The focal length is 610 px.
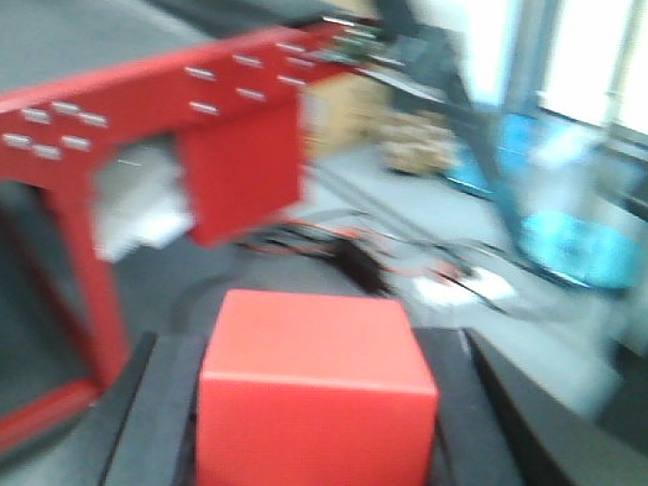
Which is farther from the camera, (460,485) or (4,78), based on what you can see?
(4,78)

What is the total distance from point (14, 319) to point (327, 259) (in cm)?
85.3

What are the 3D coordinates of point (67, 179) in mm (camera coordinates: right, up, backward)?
(-374, 92, -876)

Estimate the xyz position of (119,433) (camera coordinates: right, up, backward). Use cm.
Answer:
(-2.8, -2.6, -8.5)

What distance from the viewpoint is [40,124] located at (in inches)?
30.98

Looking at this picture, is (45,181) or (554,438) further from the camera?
(45,181)

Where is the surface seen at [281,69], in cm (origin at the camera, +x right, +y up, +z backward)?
(-7.0, 28.8, -99.7)

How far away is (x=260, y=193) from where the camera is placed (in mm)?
1163

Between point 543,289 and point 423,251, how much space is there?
36.2cm

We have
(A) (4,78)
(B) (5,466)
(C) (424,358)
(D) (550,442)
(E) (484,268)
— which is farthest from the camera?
(E) (484,268)

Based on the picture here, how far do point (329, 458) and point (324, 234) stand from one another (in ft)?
5.97

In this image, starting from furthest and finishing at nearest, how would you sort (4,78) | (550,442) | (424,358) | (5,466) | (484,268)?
(484,268), (5,466), (4,78), (424,358), (550,442)

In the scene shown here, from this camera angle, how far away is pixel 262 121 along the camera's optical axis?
42.01 inches

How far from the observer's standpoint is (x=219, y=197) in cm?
110.6

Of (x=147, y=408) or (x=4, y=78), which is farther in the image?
(x=4, y=78)

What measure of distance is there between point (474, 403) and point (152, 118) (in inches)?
34.30

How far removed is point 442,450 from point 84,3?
116.2 centimetres

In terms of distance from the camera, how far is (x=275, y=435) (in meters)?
0.09

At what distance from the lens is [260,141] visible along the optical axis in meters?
1.09

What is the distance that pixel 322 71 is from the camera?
1095mm

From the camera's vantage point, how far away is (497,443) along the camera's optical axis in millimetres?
86

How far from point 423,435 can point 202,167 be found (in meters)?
0.99

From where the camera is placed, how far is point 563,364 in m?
1.54
